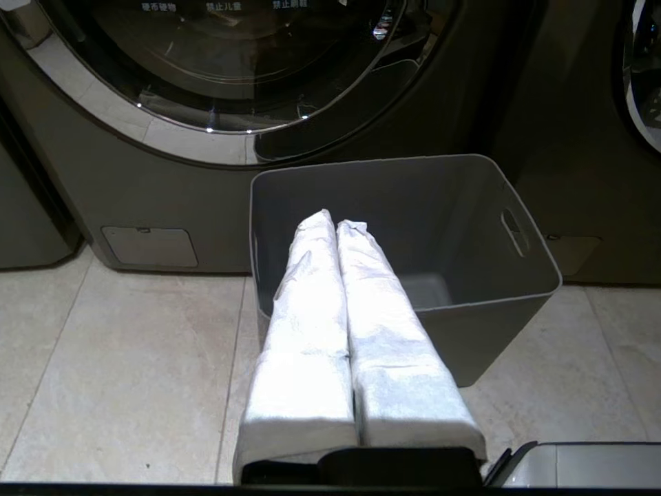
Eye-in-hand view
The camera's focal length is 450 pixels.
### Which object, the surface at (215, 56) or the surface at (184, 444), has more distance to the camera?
The surface at (184, 444), I'd say.

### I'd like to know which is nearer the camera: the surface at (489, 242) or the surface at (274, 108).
It looks like the surface at (274, 108) is nearer.

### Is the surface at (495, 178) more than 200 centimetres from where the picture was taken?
No.

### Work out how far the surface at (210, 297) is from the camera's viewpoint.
88.1 centimetres.

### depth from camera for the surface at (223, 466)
68.5 centimetres from the camera.

